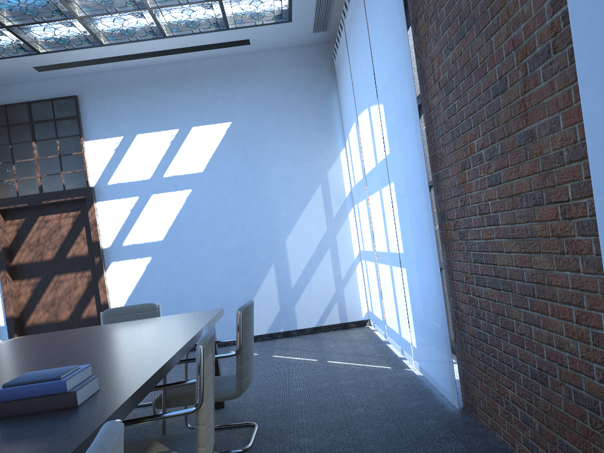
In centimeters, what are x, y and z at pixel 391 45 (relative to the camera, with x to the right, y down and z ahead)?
(67, -151, 391)

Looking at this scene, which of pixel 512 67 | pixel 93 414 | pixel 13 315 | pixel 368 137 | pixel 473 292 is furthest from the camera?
pixel 13 315

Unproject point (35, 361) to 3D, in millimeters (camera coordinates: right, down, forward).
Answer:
(-1524, 652, 2991)

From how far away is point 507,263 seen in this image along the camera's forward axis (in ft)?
8.34

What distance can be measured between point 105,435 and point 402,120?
3306mm

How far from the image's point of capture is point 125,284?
7229 mm

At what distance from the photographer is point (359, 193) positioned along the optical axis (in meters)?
6.57

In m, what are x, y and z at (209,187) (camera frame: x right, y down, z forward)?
(-1.28, -0.83, 7.26)

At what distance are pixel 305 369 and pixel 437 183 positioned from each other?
102 inches

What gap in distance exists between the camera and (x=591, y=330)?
1.89 meters

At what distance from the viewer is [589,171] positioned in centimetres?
177

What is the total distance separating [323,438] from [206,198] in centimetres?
456

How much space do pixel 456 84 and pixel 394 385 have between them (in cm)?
250

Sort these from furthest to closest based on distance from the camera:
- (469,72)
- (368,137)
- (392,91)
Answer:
1. (368,137)
2. (392,91)
3. (469,72)

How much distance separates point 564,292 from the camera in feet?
6.70

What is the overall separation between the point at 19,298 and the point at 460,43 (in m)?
6.79

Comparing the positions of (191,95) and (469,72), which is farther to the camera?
(191,95)

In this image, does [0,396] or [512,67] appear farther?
[512,67]

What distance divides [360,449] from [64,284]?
557cm

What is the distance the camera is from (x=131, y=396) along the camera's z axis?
1.87 m

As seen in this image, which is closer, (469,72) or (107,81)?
(469,72)

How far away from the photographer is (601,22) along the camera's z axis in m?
1.48

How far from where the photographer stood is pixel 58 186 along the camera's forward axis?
7.16 metres
